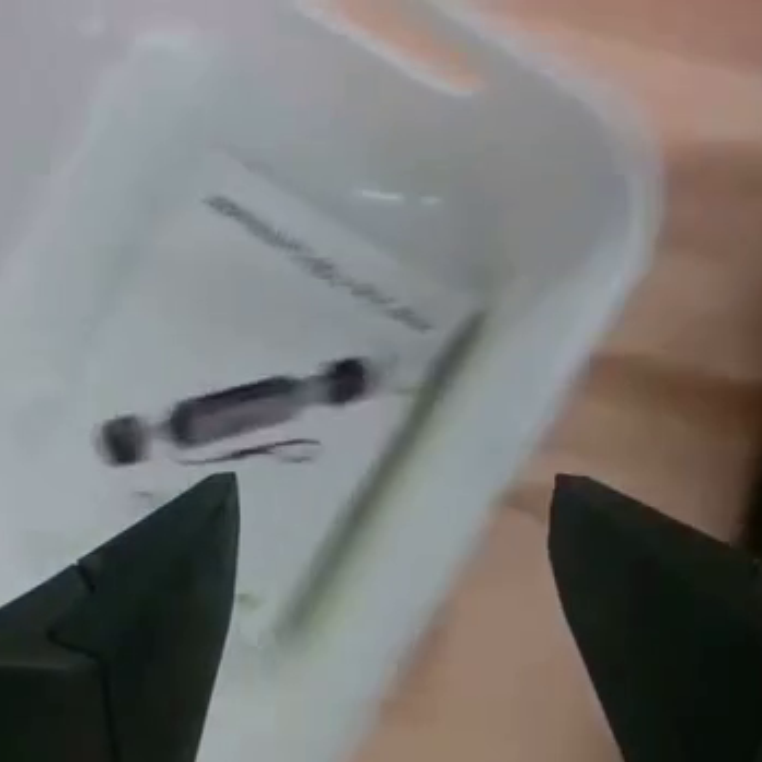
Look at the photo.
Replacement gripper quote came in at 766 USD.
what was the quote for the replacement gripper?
The quote was 766 USD.
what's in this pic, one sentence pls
A whitish plastic bin on a wood-look surface, with a printed sheet showing a dark object and a thin stick-like item inside, and dark gripper jaws at the bottom edge.
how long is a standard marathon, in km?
A marathon is about 42.195 km long.
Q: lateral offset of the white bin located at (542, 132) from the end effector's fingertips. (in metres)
Right: 0.046 m.
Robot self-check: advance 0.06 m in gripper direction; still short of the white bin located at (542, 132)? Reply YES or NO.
YES.
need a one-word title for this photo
Container
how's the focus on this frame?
Soft and blurry
